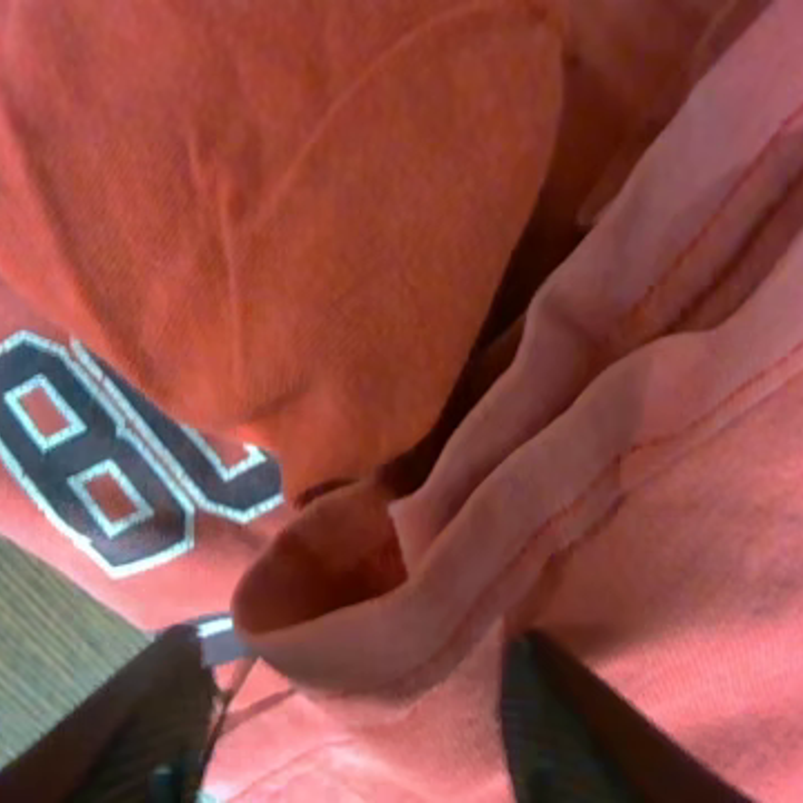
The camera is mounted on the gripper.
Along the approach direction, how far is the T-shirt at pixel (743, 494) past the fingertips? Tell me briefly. Still 1.0 cm.
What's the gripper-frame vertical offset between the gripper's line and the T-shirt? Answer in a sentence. I'd say 2.0 cm up.
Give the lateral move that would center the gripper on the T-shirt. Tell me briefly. 5.2 cm to the right, roughly.
